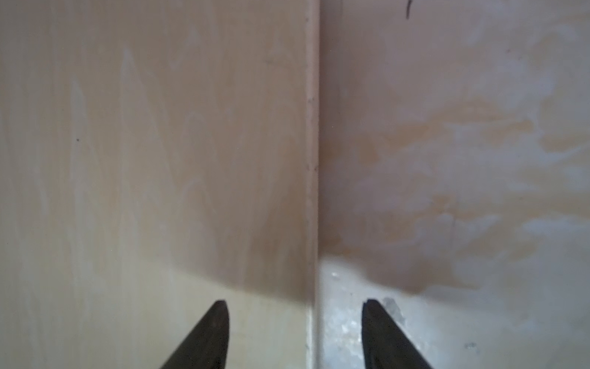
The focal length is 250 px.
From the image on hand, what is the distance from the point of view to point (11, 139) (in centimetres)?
14.6

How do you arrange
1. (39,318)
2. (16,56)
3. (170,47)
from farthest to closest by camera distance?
(39,318) → (16,56) → (170,47)

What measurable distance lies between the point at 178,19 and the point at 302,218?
0.100m

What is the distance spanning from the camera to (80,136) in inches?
5.24

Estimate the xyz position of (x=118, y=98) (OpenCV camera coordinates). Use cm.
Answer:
(-8.9, -4.1, 12.4)

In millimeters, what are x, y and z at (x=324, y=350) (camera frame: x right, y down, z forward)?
(14, 71, 119)

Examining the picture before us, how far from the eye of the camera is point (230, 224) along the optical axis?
11.9 centimetres

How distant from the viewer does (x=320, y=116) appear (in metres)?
0.101

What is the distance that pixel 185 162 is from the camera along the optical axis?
120mm

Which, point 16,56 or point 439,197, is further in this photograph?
point 16,56

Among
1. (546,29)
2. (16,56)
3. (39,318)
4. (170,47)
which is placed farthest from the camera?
(39,318)

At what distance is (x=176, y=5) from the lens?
109 mm

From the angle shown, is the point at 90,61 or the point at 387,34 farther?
the point at 90,61

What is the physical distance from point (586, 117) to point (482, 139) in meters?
0.030

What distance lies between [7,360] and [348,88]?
0.277 metres

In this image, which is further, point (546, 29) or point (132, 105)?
point (132, 105)

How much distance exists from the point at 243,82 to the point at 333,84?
3.9cm

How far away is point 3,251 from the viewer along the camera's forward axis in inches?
6.37

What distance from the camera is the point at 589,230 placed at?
8.7 cm

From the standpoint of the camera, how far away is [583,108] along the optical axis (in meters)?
0.081

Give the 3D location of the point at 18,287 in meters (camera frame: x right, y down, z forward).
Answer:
(-0.179, 0.062, 0.163)

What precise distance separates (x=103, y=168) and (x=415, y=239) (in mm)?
156

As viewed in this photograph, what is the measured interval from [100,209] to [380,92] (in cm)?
15.3
